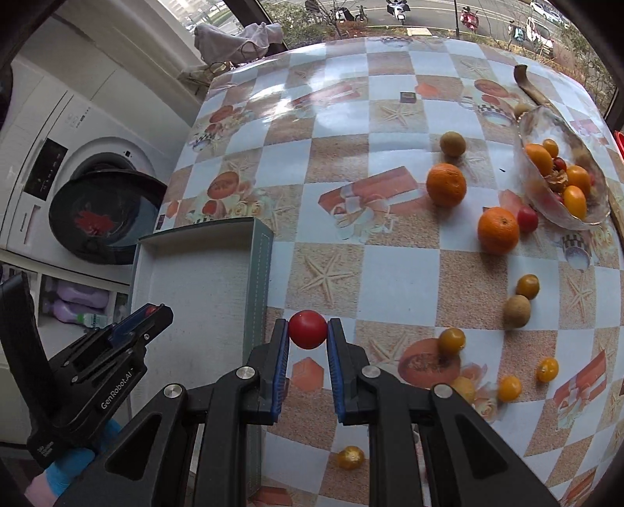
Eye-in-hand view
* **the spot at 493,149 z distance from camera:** 180 millimeters
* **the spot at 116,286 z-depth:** 735 millimeters
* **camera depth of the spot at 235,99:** 348 millimeters
